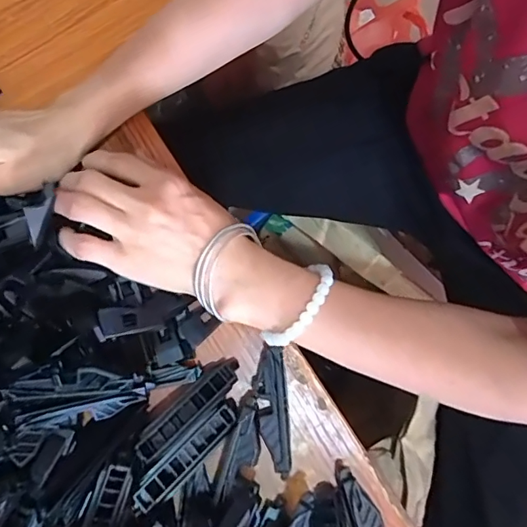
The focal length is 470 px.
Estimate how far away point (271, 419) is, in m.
0.303
